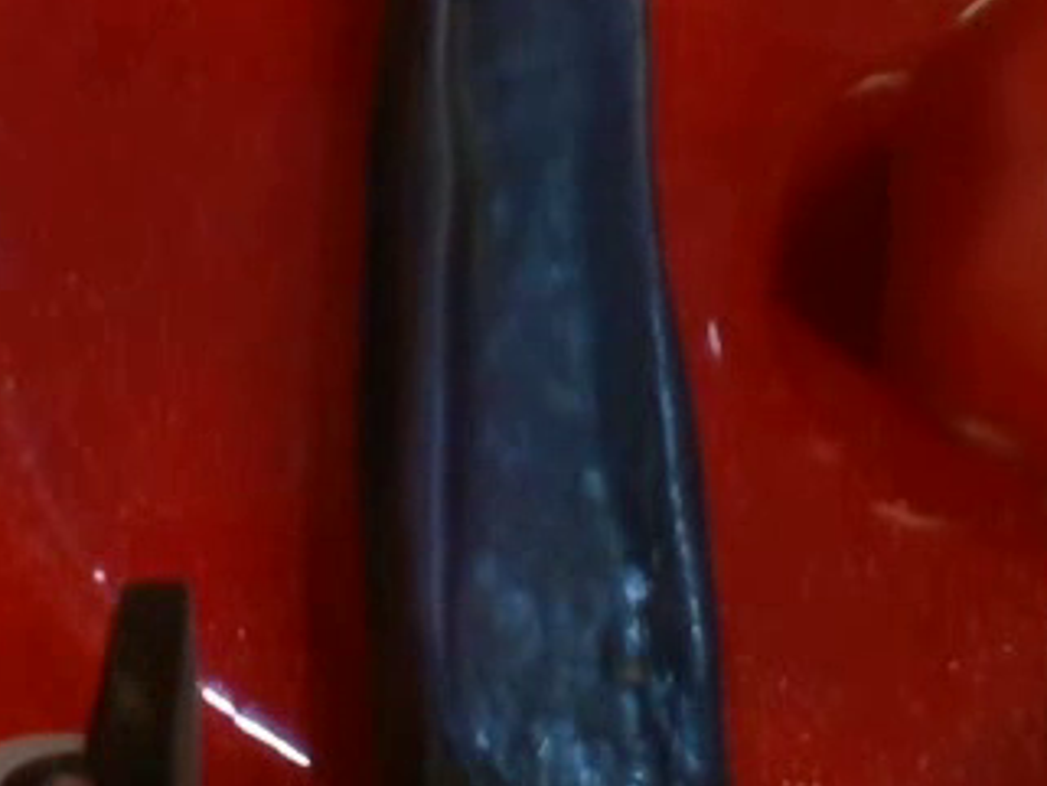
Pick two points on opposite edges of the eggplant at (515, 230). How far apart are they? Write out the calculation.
Real size ≈ 3.5 cm
Edge pixels: (369, 239), (656, 223)
Size in the image = √((656 − 369)² + (239 − 223)²) = 287 px
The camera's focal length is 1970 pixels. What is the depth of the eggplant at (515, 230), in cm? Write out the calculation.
Distance from the camera = focal length × real size ÷ size in the image = 1970 × 3.5 ÷ 287 = 24.0 cm
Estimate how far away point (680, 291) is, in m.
0.27
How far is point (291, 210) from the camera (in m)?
0.27
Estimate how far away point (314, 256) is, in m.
0.27
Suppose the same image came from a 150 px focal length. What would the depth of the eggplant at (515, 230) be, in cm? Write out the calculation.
Distance from the camera = focal length × real size ÷ size in the image = 150 × 3.5 ÷ 287 = 1.8 cm
